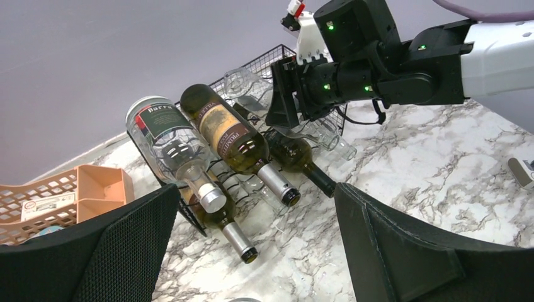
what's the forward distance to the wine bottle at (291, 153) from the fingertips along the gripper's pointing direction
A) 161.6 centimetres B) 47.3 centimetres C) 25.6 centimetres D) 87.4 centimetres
C) 25.6 centimetres
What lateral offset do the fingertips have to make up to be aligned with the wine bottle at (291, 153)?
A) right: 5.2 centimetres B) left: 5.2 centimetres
A) right: 5.2 centimetres
